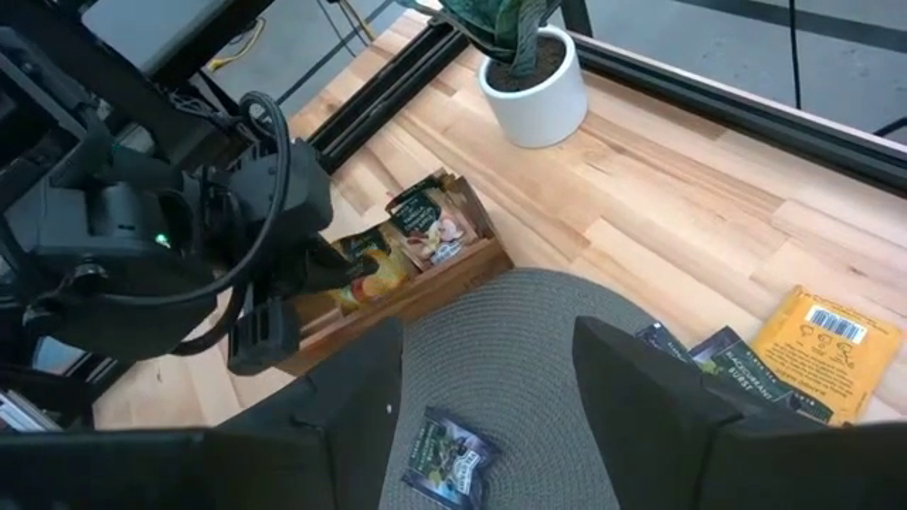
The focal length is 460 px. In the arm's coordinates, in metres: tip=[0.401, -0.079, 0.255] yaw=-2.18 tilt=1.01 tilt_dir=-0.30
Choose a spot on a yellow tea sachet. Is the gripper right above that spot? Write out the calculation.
Yellow tea sachet: at (826, 347)
Where the gripper would land: (635, 476)
Offset right in the picture ≈ 0.133 m
Offset up in the picture ≈ 0.067 m
Picture right, in the arm's axes = (cos(yaw), sin(yaw)) = (cos(-2.18), sin(-2.18)) = (-0.572, -0.820)
Picture up, in the arm's axes = (-sin(yaw), cos(yaw)) = (0.820, -0.572)
Move = offset right * picture right + offset up * picture up = 0.133 * (-0.572, -0.820) + 0.067 * (0.820, -0.572) = (-0.021, -0.147) m
New position = tip + move = (0.401, -0.079) + (-0.021, -0.147) = (0.380, -0.226) m
Distance to move = sqrt((-0.021)^2 + (-0.147)^2) = 0.148 m
Lined up (within 0.02 m)? 0.148 >= 0.02, so no
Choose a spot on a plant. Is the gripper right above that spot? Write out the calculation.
Plant: at (492, 33)
Where the gripper would land: (635, 476)
Offset right in the picture ≈ -0.031 m
Offset up in the picture ≈ 0.333 m
Picture right, in the arm's axes = (cos(yaw), sin(yaw)) = (cos(-2.18), sin(-2.18)) = (-0.572, -0.820)
Picture up, in the arm's axes = (-sin(yaw), cos(yaw)) = (0.820, -0.572)
Move = offset right * picture right + offset up * picture up = -0.031 * (-0.572, -0.820) + 0.333 * (0.820, -0.572) = (0.291, -0.165) m
New position = tip + move = (0.401, -0.079) + (0.291, -0.165) = (0.692, -0.244) m
Distance to move = sqrt(0.291^2 + (-0.165)^2) = 0.335 m
Lined up (within 0.02 m)? 0.335 >= 0.02, so no
